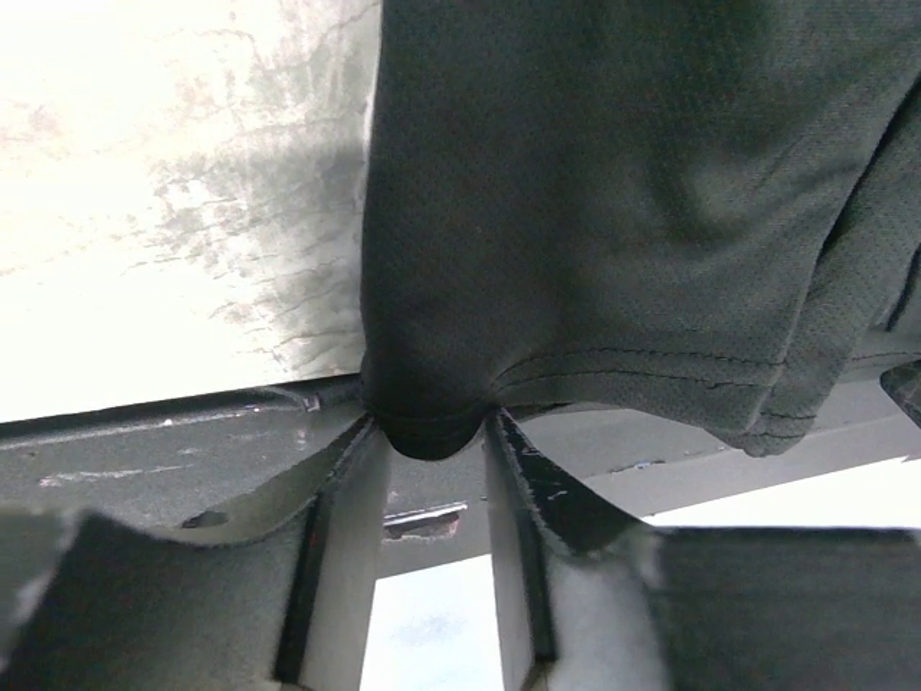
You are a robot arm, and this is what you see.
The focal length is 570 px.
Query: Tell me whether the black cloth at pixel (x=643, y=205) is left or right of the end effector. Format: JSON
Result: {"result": "right"}
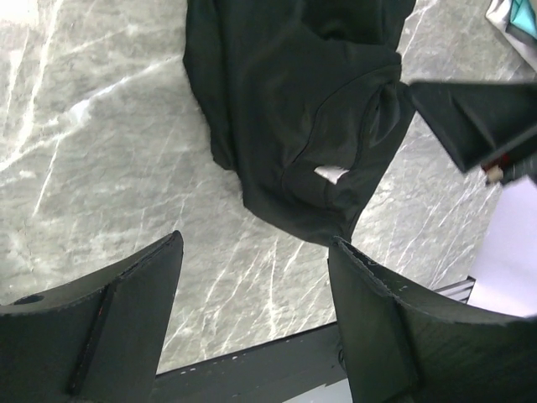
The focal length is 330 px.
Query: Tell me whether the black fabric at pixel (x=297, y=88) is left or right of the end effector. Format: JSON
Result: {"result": "right"}
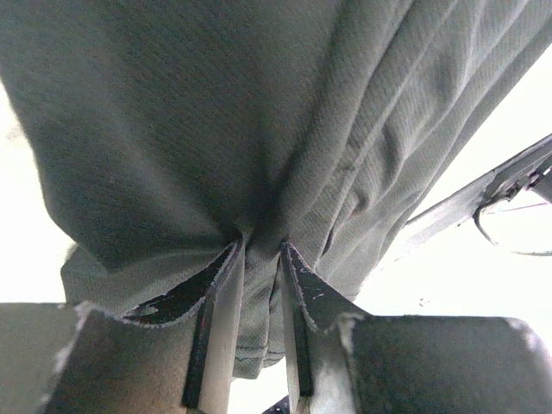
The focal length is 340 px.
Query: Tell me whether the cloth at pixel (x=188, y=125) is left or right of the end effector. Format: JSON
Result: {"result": "left"}
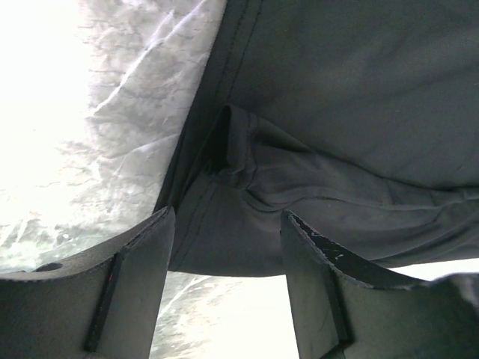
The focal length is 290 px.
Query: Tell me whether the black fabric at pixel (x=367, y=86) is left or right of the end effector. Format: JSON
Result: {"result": "right"}
